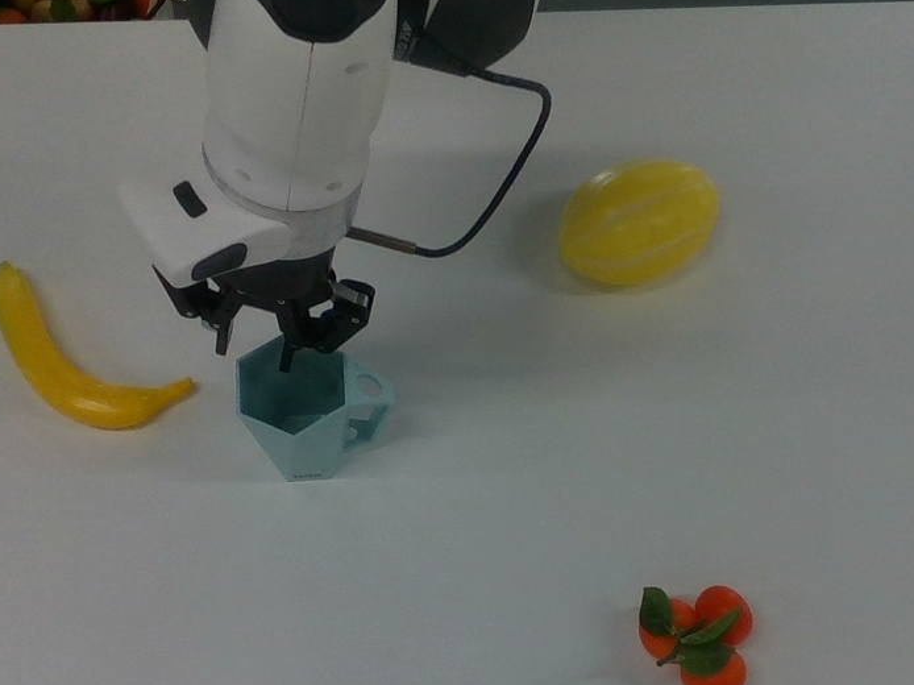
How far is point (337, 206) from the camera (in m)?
0.624
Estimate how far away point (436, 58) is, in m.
0.633
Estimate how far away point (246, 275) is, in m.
0.682
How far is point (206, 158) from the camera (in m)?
0.613
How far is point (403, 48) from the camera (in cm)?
62.5
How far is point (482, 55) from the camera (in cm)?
62.6
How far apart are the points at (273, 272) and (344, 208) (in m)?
0.066
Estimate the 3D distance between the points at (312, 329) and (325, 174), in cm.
20.5
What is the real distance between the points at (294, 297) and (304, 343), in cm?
9.1
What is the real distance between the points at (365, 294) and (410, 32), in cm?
18.9
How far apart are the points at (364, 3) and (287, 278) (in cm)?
20.2
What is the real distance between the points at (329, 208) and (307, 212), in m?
0.013
